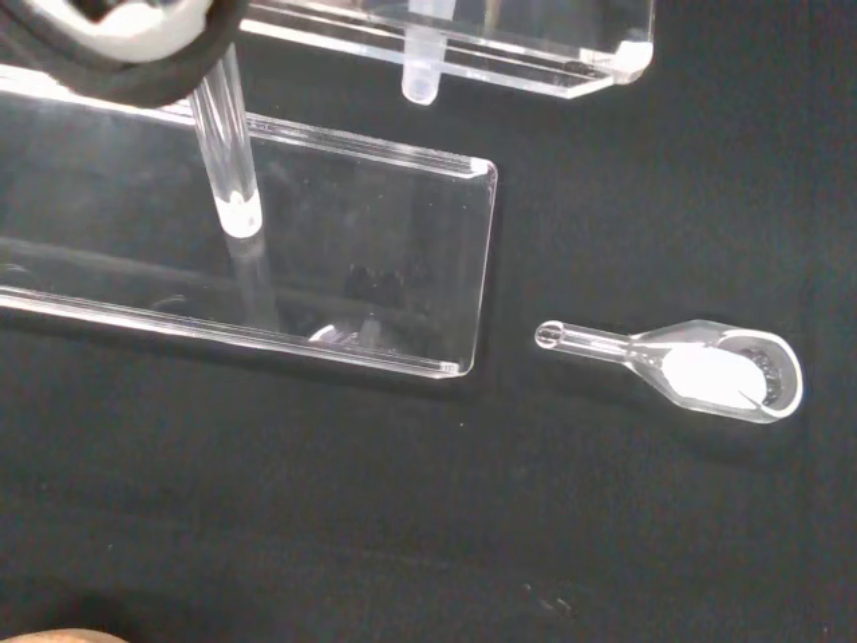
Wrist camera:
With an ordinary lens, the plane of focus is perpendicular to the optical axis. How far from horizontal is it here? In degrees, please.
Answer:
19°
